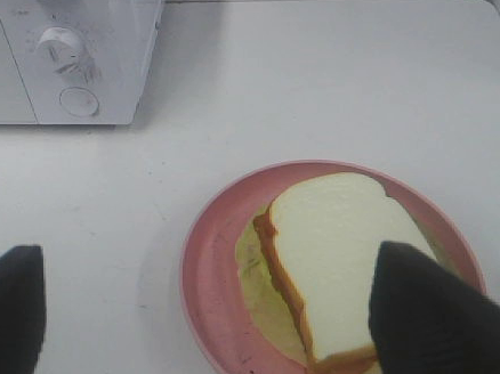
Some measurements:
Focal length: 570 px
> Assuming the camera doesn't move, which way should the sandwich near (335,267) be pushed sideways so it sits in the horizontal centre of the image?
Left
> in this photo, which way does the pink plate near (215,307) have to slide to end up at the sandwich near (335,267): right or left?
Right
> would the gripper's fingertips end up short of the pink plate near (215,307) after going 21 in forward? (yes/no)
No
